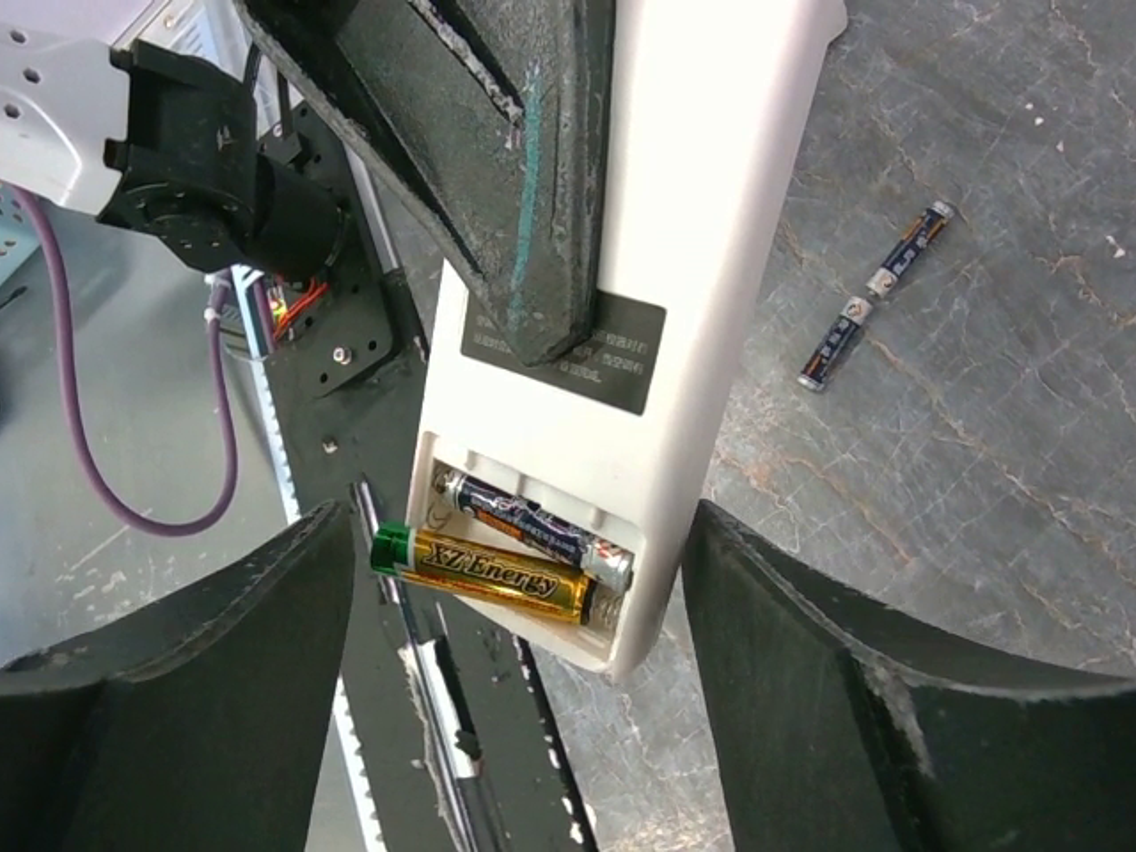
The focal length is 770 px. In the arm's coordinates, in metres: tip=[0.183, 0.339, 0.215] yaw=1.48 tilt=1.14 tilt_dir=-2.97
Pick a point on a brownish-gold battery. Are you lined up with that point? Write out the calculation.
Brownish-gold battery: at (542, 586)
Going straight down, the gripper lands at: (516, 514)
Error right in the picture ≈ 0.007 m
Error up in the picture ≈ -0.013 m
Picture right, in the arm's axes = (cos(yaw), sin(yaw)) = (cos(1.48), sin(1.48)) = (0.091, 0.996)
Picture up, in the arm's axes = (-sin(yaw), cos(yaw)) = (-0.996, 0.091)
Move = error right * picture right + error up * picture up = 0.007 * (0.091, 0.996) + (-0.013) * (-0.996, 0.091) = (0.014, 0.006) m
Goal = tip + move = (0.183, 0.339) + (0.014, 0.006) = (0.197, 0.345) m
Length of the move = sqrt(0.014^2 + 0.006^2) = 0.015 m
Lined up (within 0.02 m)? 0.015 < 0.02, so yes
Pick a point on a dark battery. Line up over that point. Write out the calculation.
Dark battery: at (845, 332)
Going straight down, the gripper lands at: (516, 514)
Error right in the picture ≈ 0.041 m
Error up in the picture ≈ 0.086 m
Picture right, in the arm's axes = (cos(yaw), sin(yaw)) = (cos(1.48), sin(1.48)) = (0.091, 0.996)
Picture up, in the arm's axes = (-sin(yaw), cos(yaw)) = (-0.996, 0.091)
Move = error right * picture right + error up * picture up = 0.041 * (0.091, 0.996) + 0.086 * (-0.996, 0.091) = (-0.082, 0.049) m
Goal = tip + move = (0.183, 0.339) + (-0.082, 0.049) = (0.101, 0.388) m
Length of the move = sqrt((-0.082)^2 + 0.049^2) = 0.096 m
Already lined up (within 0.02 m)? 0.096 >= 0.02, so no
